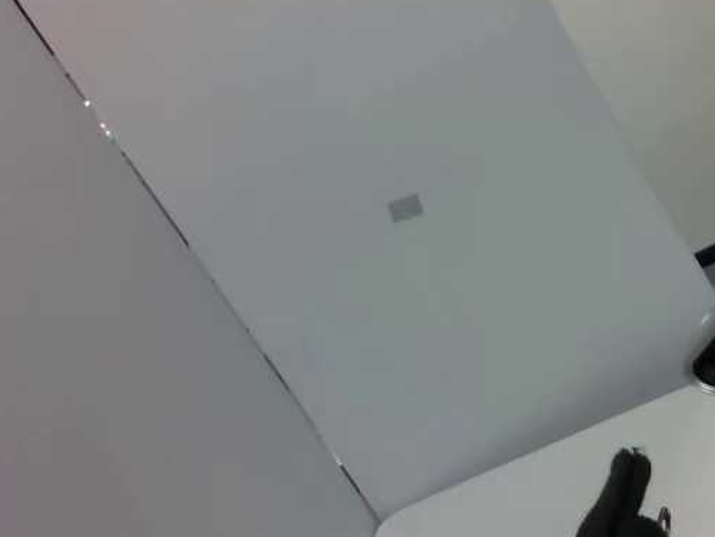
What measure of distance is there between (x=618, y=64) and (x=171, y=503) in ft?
7.080

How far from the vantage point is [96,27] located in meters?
0.801

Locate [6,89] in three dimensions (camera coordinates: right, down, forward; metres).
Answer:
(-0.287, -0.147, 0.727)

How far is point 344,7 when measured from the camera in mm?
768

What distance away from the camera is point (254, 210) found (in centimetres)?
83.5

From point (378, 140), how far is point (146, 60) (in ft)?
0.736

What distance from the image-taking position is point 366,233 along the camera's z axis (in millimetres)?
827

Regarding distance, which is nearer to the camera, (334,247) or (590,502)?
(590,502)

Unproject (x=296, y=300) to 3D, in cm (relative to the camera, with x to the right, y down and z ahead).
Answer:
(-6.0, 3.2, 85.7)

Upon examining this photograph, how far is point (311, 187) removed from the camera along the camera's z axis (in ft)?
2.694

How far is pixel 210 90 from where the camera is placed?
0.805 m

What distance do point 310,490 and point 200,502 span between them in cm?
17.0

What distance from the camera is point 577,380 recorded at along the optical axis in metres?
0.842

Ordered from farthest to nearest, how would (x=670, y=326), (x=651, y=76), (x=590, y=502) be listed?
(x=651, y=76) → (x=670, y=326) → (x=590, y=502)

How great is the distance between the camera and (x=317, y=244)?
2.746 ft

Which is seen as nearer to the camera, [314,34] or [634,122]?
[314,34]

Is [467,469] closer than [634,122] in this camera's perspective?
Yes

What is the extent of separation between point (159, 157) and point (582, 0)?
1.913 meters

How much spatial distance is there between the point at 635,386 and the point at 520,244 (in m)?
0.178

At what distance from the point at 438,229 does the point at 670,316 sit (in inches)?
9.12

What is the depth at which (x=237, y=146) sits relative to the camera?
81.8cm

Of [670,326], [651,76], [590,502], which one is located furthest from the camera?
[651,76]

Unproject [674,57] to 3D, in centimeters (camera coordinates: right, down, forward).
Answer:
(89.7, -59.7, 245.0)
